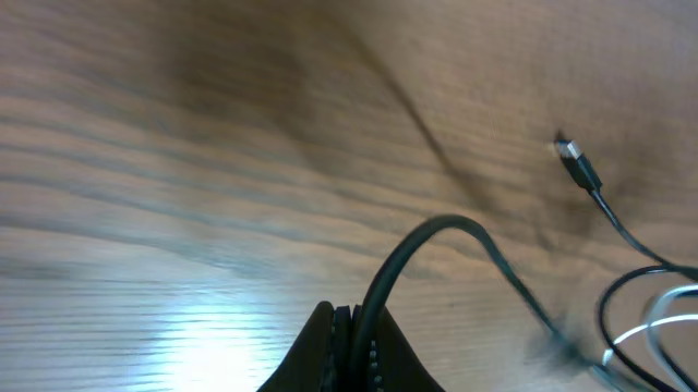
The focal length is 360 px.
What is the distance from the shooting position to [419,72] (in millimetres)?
184

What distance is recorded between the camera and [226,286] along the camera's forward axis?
162 millimetres

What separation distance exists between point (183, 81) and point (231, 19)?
0.033 m

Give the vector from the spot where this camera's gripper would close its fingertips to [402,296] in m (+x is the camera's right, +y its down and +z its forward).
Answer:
(0.030, 0.023, 0.104)

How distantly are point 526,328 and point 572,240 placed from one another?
69mm

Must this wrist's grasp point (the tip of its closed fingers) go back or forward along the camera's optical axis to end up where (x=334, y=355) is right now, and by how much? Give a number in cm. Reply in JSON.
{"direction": "back", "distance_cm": 1.9}

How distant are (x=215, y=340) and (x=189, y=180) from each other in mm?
75

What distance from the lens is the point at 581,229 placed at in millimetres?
247

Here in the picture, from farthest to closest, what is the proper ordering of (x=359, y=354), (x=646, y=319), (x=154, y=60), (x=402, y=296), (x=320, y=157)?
(x=646, y=319)
(x=402, y=296)
(x=320, y=157)
(x=154, y=60)
(x=359, y=354)

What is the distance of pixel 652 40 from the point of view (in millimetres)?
248

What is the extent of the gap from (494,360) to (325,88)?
203mm

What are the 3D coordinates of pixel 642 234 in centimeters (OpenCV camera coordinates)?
(22.8, 3.0, 27.4)

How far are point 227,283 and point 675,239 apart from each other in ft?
1.153

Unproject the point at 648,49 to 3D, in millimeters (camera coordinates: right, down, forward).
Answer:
(209, -104, 247)

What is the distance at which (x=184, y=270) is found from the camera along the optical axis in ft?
0.508

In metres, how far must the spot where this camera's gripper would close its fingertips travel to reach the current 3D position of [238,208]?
0.086

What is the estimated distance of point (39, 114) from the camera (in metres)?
0.129

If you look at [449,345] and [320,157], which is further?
[449,345]

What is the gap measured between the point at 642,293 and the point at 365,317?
31.4 cm

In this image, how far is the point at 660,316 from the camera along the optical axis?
299mm

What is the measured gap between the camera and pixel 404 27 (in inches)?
6.98

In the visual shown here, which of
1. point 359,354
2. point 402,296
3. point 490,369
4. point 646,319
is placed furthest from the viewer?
point 646,319

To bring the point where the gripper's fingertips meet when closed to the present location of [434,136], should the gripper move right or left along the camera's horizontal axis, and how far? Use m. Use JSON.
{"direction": "right", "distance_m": 0.046}

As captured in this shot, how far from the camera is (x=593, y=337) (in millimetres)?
269

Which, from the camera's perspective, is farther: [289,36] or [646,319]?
[646,319]

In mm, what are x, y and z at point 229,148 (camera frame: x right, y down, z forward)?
(-53, -21, 155)

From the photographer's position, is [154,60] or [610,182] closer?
[154,60]
